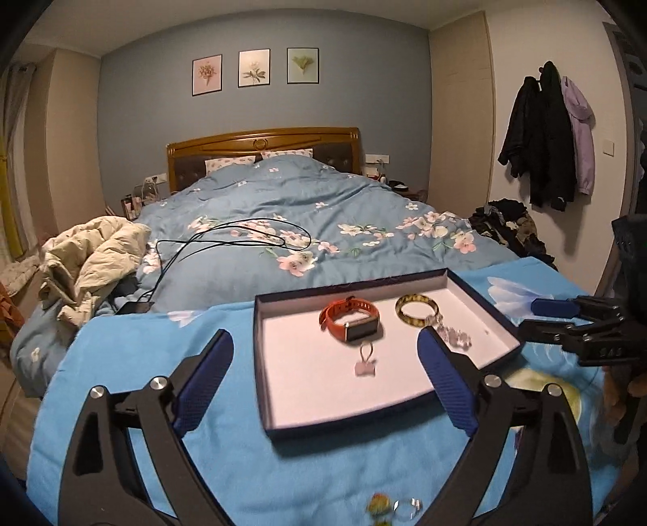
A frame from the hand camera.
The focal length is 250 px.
Where along the depth axis is the point at [319, 376], counting from the camera, in centimeters? A rough figure will do. Answer in JSON. Answer: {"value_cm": 23}
Which sits closer to the camera, the point at [131, 309] or the point at [447, 64], in this frame? Answer in JSON. Answer: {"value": "point at [131, 309]"}
Distance of the point at [341, 158] from the lens, in centimeters? A rough figure will do. Answer in JSON. Answer: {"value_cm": 216}
i need the depth for the point at [421, 342]
(in centimeters) A rough figure will do. Answer in JSON. Answer: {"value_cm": 10}
What's the range from the camera to the point at [336, 431], in centimeters? A rough figure will do. Answer in JSON. Answer: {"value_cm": 17}
